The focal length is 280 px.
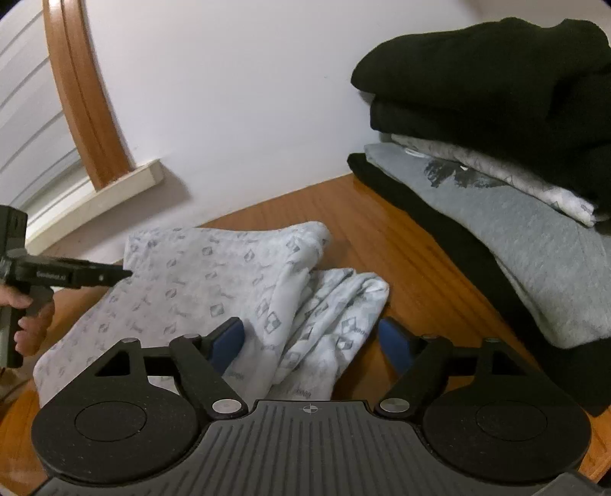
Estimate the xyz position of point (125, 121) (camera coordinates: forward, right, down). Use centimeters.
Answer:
(28.7, -24.0, -17.7)

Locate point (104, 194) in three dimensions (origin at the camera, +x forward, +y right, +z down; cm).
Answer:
(29.4, -26.2, -8.0)

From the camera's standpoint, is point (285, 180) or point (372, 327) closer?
point (372, 327)

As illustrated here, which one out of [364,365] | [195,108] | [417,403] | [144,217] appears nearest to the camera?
[417,403]

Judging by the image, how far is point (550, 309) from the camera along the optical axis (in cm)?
10.1

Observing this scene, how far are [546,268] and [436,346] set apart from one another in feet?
0.299

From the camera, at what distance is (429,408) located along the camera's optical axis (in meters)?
0.054

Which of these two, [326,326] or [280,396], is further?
[326,326]

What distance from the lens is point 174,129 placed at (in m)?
0.313

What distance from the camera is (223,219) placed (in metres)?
0.371

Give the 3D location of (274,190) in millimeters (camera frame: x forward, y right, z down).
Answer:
(383, -46, -90)

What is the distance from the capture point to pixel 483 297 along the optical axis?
0.511 ft

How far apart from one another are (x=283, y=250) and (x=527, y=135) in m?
0.165

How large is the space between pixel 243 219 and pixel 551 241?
1.052ft

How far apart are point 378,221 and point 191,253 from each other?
0.561 feet

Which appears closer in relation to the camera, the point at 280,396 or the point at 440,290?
the point at 280,396

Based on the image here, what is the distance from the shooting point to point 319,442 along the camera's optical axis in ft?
0.155

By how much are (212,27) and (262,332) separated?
14.07 inches

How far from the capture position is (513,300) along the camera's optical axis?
132 millimetres

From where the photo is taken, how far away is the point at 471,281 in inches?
6.68

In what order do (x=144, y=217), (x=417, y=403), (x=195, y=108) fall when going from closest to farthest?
(x=417, y=403) → (x=195, y=108) → (x=144, y=217)

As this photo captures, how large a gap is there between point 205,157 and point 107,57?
0.214 m

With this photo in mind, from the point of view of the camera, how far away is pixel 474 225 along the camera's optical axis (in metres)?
0.174
